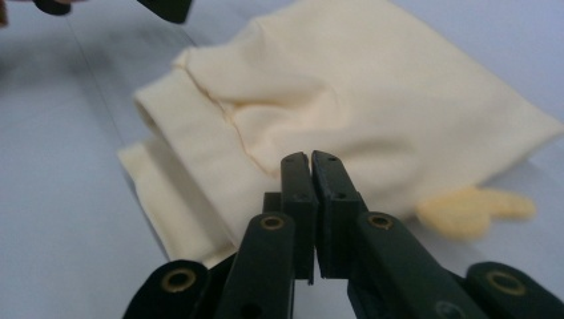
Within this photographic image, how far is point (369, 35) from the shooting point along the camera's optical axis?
0.662 ft

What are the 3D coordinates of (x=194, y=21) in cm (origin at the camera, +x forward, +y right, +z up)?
(29.5, -8.8, 14.2)

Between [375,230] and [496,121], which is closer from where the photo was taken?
[375,230]

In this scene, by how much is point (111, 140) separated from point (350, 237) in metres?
0.204

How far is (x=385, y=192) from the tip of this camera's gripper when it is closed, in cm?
4.5

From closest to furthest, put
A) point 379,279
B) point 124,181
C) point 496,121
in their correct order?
point 379,279, point 496,121, point 124,181

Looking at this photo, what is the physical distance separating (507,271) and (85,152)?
9.61 inches

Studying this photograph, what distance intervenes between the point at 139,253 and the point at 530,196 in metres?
0.226

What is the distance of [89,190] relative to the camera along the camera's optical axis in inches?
7.55

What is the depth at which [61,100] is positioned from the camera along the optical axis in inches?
9.57

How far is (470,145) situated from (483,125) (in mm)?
17

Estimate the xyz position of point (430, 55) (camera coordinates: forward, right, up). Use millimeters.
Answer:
(191, 99, 70)

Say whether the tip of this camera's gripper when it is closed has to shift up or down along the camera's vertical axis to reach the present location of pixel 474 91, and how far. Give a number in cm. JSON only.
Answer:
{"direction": "up", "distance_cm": 5.0}

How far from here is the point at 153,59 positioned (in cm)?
26.6

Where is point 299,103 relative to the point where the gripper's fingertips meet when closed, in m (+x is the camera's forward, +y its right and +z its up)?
(0.056, 0.002, 0.042)

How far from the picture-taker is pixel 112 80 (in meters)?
0.253

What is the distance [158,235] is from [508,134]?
20.8 centimetres

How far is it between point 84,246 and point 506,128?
0.837 ft

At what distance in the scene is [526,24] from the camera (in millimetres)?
247

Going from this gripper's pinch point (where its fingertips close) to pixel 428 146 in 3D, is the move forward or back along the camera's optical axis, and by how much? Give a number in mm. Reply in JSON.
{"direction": "forward", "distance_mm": 36}

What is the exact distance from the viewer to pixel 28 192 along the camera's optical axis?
0.640 feet

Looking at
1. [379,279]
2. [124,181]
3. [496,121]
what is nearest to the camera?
[379,279]

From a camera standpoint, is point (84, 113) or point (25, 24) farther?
point (25, 24)

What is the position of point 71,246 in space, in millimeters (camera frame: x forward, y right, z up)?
(171, -125, -52)

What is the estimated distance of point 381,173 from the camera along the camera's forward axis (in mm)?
137

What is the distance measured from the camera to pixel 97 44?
0.284 meters

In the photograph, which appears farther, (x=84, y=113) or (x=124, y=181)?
(x=84, y=113)
